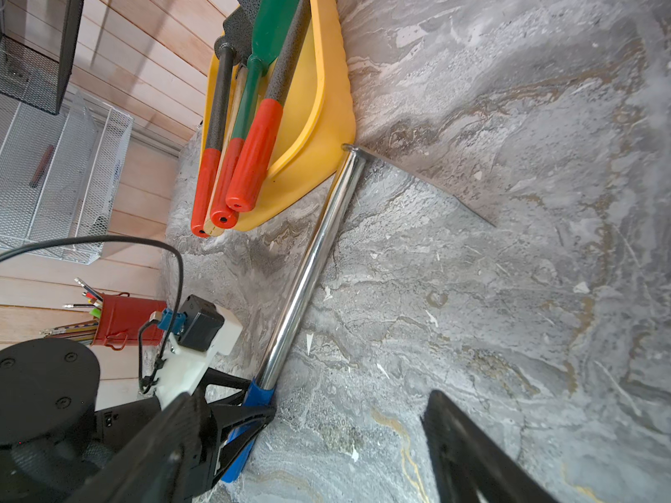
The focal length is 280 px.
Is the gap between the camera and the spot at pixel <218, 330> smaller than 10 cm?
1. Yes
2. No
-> 2
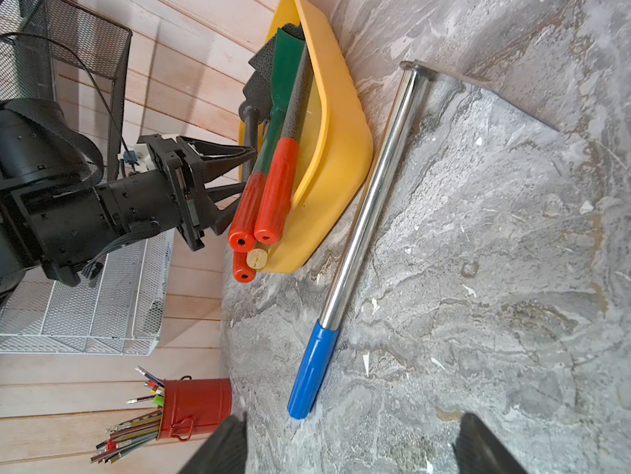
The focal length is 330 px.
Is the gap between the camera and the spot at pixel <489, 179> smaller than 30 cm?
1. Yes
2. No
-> 1
